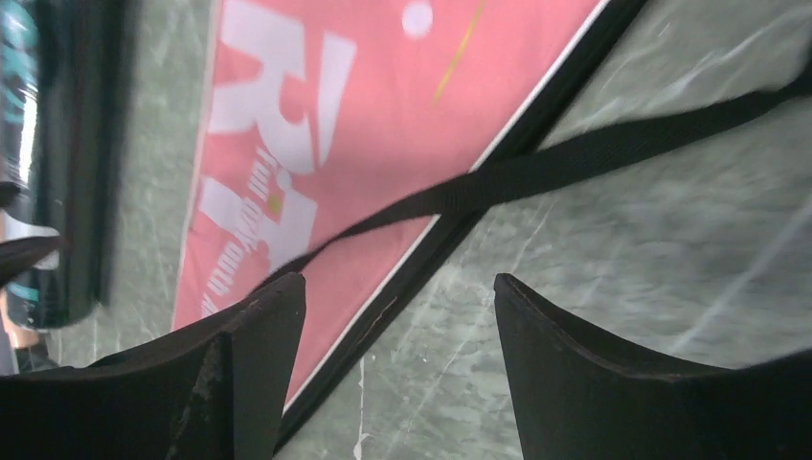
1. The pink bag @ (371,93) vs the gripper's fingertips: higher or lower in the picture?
In the picture, the pink bag @ (371,93) appears higher than the gripper's fingertips.
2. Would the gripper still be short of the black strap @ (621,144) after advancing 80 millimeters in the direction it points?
Nope
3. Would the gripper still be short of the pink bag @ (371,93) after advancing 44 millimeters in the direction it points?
Yep
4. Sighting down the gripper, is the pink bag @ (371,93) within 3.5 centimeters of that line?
Yep
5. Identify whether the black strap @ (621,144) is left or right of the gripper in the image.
Right, as far as I can tell.
